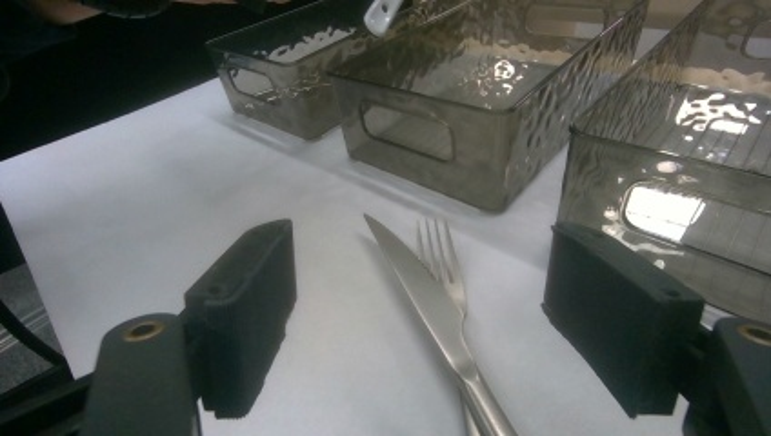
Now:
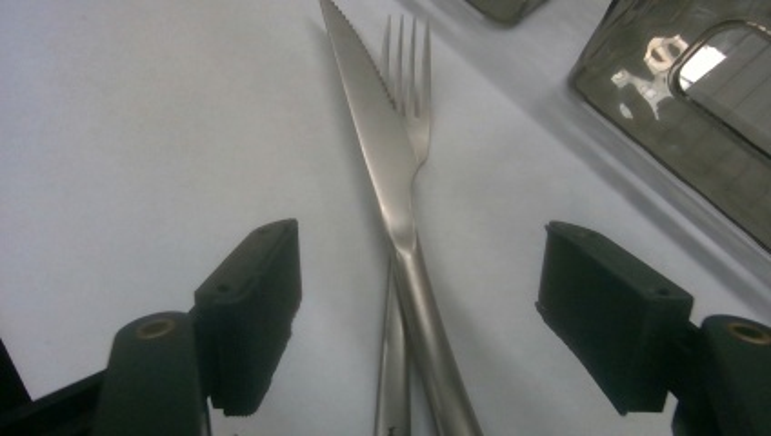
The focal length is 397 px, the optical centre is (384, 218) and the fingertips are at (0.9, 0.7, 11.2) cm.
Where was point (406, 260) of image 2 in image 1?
[471, 386]
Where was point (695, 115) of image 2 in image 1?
[653, 240]
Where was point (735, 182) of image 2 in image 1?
[713, 282]
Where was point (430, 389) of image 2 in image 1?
out of view
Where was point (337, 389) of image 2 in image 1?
out of view
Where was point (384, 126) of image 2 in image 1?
[431, 293]
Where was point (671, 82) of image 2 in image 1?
[623, 222]
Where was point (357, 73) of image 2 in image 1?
[402, 260]
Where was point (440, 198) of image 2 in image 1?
[487, 338]
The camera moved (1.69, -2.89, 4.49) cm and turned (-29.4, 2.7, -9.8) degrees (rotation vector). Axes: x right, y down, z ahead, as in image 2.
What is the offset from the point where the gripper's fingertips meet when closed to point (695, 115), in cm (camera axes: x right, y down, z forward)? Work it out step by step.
Match in image 1: (653, 240)
Lens distortion: small
Corrected for the turn = (653, 240) rotated by (29.4, -2.7, 9.8) degrees = (656, 76)
Disparity in x = 656 - 695 = -39 px
Pixels from centre = 656 - 384 = 272 px
Depth = (focal length · move right - pixels from centre · move ahead) / disparity = (397 · 1.69 - 272 · 4.49) / (-39) = (670.93 - 1221.28) / (-39) = -550.35 / (-39) = 14.1 cm
Right of the camera ≈ 11.2 cm
Down from the camera ≈ -3.7 cm
From the fingertips = (right, down, depth) - fingertips = (11.2, -3.7, 14.1) - (0.9, 0.7, 11.2) = (10.3, -4.4, 2.9) cm
Between the fingers? no
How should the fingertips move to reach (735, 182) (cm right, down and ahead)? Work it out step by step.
Match in image 1: (713, 282)
Lens distortion: small
Corrected for the turn = (713, 282) rotated by (29.4, -2.7, 9.8) degrees = (689, 129)
Disparity in y = 129 - 182 = -53 px
Pixels from centre = 129 - 218 = -89 px
Depth = (focal length · move down - pixels from centre · move ahead) / disparity = (397 · (-2.89) - (-89) · 4.49) / (-53) = (-1147.33 - (-399.61)) / (-53) = -747.72 / (-53) = 14.1 cm
Right of the camera = (x - centre x) · depth / focal length = (735 - 384) · 14.1 / 397 = 12.5 cm
Down from the camera = (y - centre y) · depth / focal length = (182 - 218) · 14.1 / 397 = -1.3 cm
From the fingertips = (right, down, depth) - fingertips = (12.5, -1.3, 14.1) - (0.9, 0.7, 11.2) = (11.6, -2.0, 2.9) cm
Between the fingers? no
